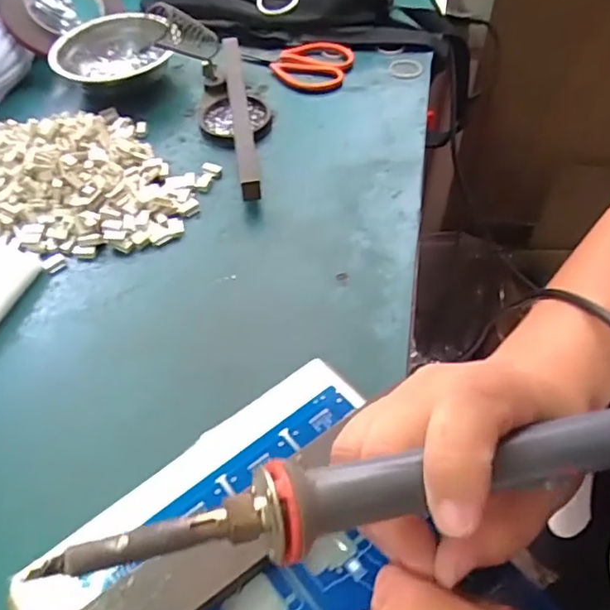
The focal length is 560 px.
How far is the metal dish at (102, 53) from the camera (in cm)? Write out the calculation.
Edge pixels: (47, 55), (166, 30)
Actual size ≈ 12.3 cm
Size in the image = √((166 − 47)² + (55 − 30)²) = 122 px
Distance from the camera = focal length × actual size ÷ size in the image = 560 × 12.3 ÷ 122 = 56.5 cm
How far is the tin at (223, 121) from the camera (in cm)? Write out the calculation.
Edge pixels: (199, 118), (273, 118)
Actual size ≈ 6.7 cm
Size in the image = 273 − 199 = 74 px
Distance from the camera = focal length × actual size ÷ size in the image = 560 × 6.7 ÷ 74 = 50.7 cm
